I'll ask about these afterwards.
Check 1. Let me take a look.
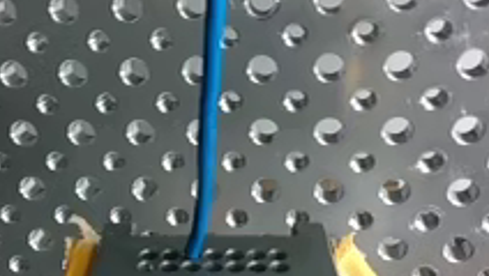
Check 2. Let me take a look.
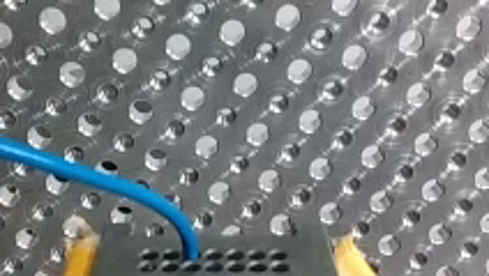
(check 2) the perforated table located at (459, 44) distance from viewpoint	255 mm
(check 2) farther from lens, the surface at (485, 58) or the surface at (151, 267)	The surface at (485, 58)
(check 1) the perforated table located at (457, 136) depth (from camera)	212 mm
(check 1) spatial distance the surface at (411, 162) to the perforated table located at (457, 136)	15 mm
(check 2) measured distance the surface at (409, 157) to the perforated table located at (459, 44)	45 mm
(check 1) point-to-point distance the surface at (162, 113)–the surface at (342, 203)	64 mm
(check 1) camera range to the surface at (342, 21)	204 mm
